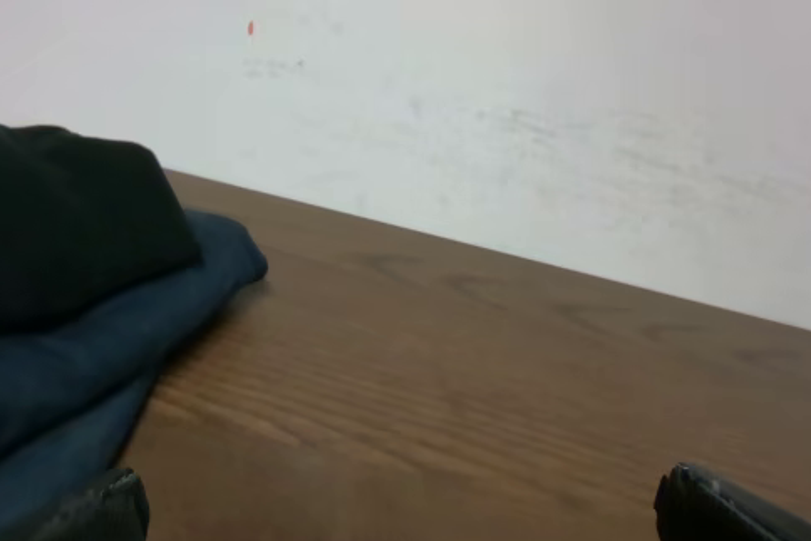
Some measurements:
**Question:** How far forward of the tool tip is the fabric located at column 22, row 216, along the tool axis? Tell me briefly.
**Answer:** About 179 millimetres.

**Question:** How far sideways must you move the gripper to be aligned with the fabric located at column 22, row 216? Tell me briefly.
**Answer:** Estimate: 183 millimetres to the left.

